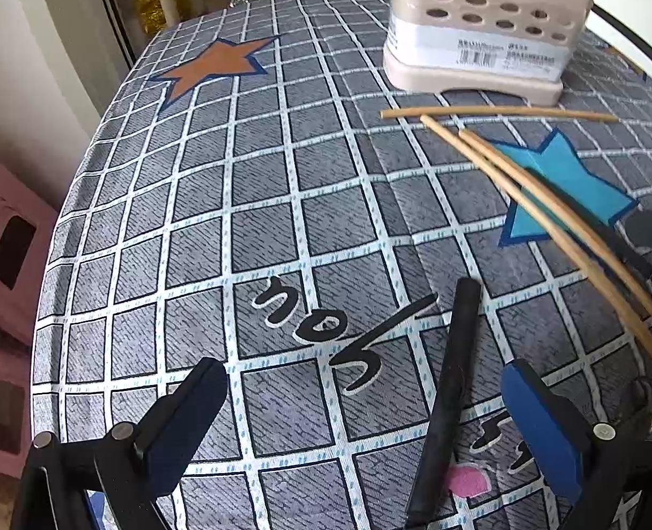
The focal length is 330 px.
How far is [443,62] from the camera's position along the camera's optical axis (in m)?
0.20

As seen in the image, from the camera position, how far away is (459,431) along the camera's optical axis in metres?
0.11

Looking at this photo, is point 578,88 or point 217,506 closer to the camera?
point 217,506

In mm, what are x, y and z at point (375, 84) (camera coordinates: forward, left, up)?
(231, -35, 142)

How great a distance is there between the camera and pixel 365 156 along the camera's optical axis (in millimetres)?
189

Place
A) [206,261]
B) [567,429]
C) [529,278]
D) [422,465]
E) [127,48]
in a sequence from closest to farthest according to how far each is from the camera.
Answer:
[567,429], [422,465], [529,278], [206,261], [127,48]

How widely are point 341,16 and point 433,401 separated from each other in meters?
0.42

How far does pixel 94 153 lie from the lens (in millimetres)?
236

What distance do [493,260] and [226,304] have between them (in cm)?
13.2

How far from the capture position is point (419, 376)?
127 millimetres

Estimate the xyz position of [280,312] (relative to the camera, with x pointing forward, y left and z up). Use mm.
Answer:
(148, 21, -21)

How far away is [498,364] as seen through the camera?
124mm

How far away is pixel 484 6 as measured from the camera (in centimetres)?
15.0

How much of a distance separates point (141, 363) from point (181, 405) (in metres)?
0.09

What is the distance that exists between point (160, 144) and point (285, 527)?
0.26 meters

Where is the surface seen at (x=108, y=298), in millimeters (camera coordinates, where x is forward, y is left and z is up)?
(164, 129, -19)

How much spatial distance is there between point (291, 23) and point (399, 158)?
281mm

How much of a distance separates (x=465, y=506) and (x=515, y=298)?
3.84 inches

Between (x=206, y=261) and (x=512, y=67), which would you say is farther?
(x=512, y=67)

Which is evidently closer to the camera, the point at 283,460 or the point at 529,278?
the point at 283,460

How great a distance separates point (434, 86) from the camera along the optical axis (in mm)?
215

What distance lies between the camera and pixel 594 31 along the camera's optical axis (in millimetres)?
337

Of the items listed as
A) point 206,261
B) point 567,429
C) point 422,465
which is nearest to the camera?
point 567,429
